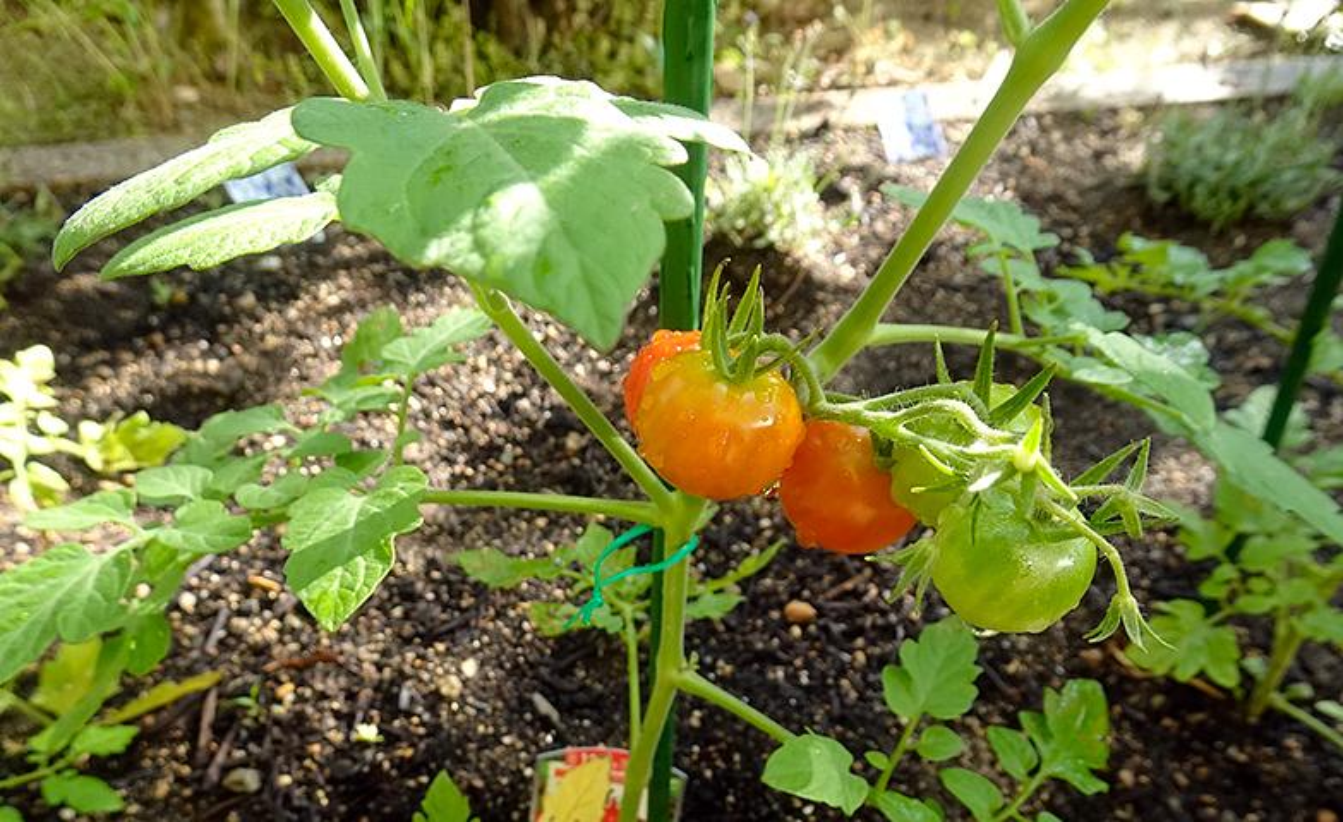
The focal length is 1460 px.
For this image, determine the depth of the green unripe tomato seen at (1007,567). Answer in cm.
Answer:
24.2 centimeters.
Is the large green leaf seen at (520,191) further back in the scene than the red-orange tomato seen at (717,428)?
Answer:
no
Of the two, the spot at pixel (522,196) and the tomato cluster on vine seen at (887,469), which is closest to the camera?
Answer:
The spot at pixel (522,196).
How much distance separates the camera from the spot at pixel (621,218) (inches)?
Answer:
Looks like 8.4 inches.
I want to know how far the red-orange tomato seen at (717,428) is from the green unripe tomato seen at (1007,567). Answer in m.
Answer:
Somewhere around 0.055 meters.
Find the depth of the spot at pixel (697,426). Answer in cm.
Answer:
Somewhere near 26.0 centimeters.
